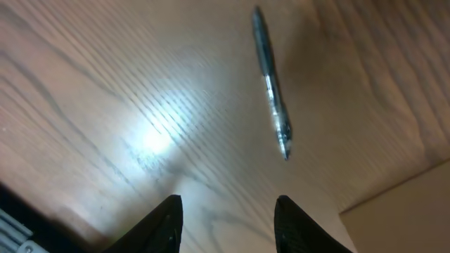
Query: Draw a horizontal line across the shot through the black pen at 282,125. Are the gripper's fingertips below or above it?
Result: In the shot, the gripper's fingertips are below the black pen at 282,125.
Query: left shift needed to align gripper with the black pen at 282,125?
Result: No
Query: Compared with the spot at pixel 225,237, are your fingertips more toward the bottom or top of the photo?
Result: The fingertips are nearer the top of the photo than the spot at pixel 225,237.
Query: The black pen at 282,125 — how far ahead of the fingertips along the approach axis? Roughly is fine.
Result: Estimated 13 cm.
